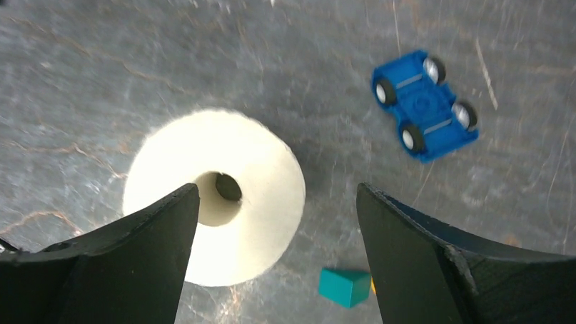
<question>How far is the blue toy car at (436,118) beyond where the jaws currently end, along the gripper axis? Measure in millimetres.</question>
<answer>110 mm</answer>
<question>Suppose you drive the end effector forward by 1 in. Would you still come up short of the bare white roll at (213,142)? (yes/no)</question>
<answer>yes</answer>
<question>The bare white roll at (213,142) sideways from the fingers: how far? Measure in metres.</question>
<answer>left by 0.040 m</answer>
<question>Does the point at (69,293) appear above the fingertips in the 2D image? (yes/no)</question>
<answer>no</answer>
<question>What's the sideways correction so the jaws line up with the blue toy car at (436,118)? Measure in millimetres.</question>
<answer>right by 136 mm</answer>
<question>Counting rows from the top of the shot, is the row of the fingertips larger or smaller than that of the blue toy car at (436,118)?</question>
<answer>larger</answer>
